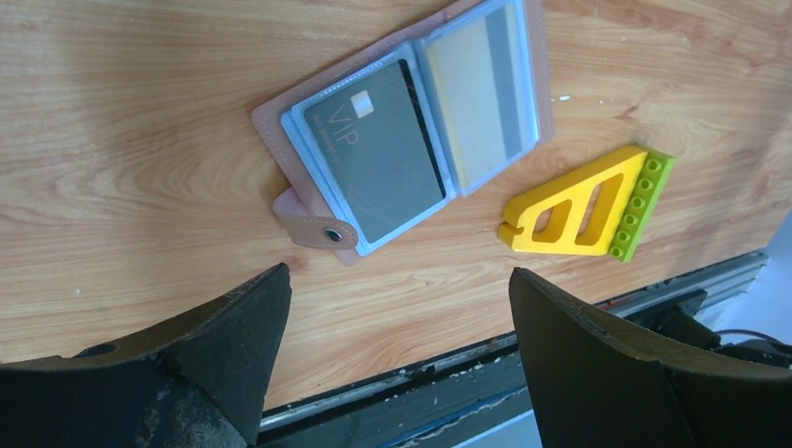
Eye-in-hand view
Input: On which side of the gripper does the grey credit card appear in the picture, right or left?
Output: left
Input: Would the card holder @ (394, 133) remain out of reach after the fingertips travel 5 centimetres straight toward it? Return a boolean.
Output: true
